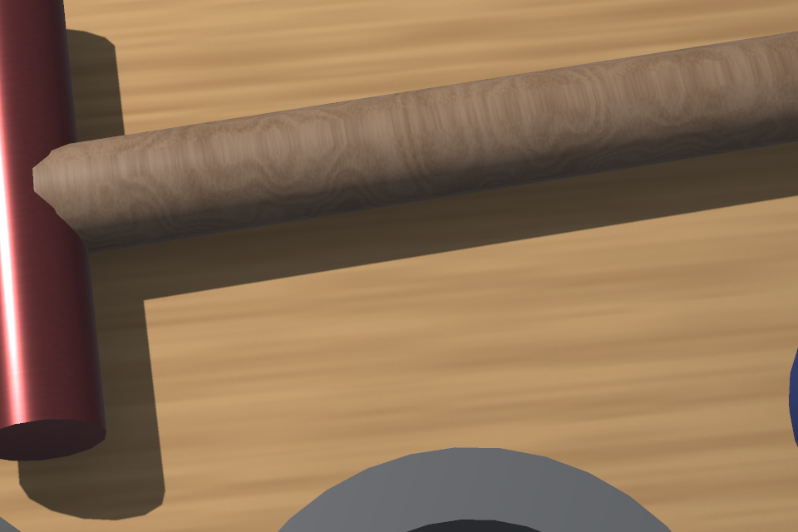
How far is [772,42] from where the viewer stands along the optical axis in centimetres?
35.9

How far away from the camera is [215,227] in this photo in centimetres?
35.4

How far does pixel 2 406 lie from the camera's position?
326mm

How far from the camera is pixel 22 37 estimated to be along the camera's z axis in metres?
0.360

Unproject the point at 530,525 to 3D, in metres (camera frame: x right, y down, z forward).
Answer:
(0.026, 0.052, 0.316)

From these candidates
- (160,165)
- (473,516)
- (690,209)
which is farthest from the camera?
(690,209)

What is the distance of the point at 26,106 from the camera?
1.158 ft

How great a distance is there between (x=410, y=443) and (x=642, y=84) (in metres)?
0.094

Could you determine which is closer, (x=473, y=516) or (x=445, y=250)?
(x=473, y=516)

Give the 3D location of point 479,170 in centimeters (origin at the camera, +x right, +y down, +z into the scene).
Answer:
(1.8, -2.1, 35.3)

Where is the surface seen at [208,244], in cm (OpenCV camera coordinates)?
(-4.4, -0.5, 36.7)

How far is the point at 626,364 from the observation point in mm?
354

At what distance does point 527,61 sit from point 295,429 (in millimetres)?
107

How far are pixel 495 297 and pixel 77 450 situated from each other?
99 millimetres

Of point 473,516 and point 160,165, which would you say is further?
point 160,165

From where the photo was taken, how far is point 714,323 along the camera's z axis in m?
0.358

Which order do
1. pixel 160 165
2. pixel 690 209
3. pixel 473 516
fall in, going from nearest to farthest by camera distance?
pixel 473 516, pixel 160 165, pixel 690 209

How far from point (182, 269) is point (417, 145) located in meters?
0.062

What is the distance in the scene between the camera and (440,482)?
1.050 feet

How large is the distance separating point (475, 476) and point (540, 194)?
8.0cm

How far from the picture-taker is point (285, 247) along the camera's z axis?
36.7 centimetres

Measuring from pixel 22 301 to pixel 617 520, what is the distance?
13.1 centimetres
